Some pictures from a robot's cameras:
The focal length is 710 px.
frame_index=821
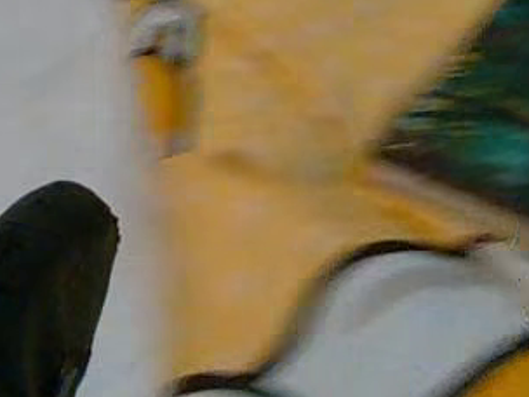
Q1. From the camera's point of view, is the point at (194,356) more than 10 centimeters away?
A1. Yes.

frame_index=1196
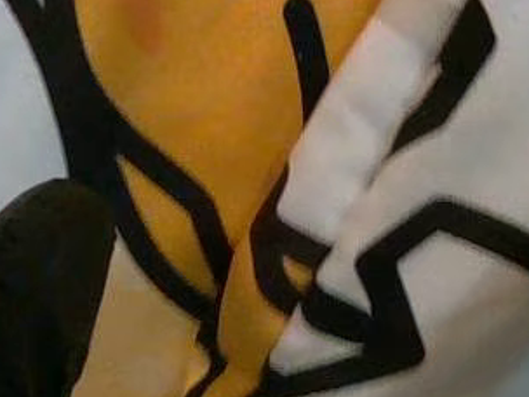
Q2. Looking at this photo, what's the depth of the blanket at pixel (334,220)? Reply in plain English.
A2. The blanket at pixel (334,220) lies at roughly 12.4 centimeters from the camera.

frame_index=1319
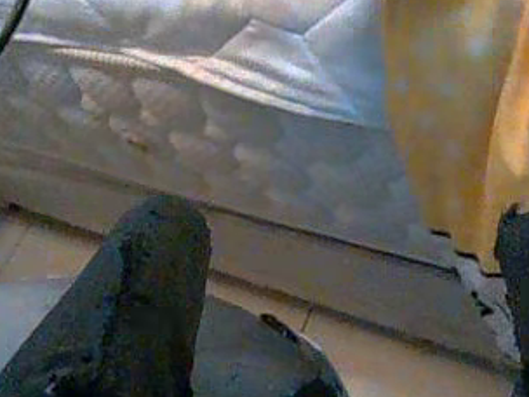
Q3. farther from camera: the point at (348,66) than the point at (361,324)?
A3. No.

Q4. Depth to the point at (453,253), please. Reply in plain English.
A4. The depth of the point at (453,253) is 44.3 centimeters.

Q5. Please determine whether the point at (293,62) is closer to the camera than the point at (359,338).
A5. Yes.

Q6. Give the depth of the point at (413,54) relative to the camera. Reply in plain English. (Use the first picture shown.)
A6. From the lens, the point at (413,54) is about 29.4 centimeters away.

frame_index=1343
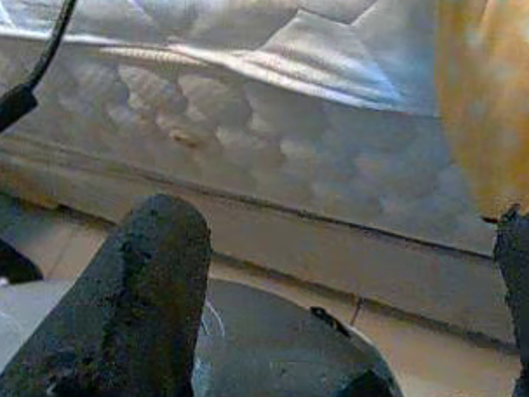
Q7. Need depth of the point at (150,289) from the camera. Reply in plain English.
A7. Looking through the camera, the point at (150,289) is about 8.0 centimeters away.

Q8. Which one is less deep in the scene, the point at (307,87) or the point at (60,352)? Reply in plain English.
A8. Out of the point at (307,87) and the point at (60,352), closest to the camera is the point at (60,352).

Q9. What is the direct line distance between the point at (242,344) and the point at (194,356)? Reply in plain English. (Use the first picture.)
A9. Measured point to point, the point at (242,344) and the point at (194,356) are 1.9 centimeters apart.

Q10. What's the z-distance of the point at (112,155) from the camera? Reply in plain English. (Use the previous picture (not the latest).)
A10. The distance from the camera to the point at (112,155) is 75.8 centimeters.

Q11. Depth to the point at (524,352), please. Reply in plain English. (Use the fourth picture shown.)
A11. The z-distance from the camera to the point at (524,352) is 9.4 centimeters.

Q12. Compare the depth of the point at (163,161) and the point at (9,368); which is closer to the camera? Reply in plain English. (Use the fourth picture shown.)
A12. Between the point at (163,161) and the point at (9,368), the lens is nearest to the point at (9,368).

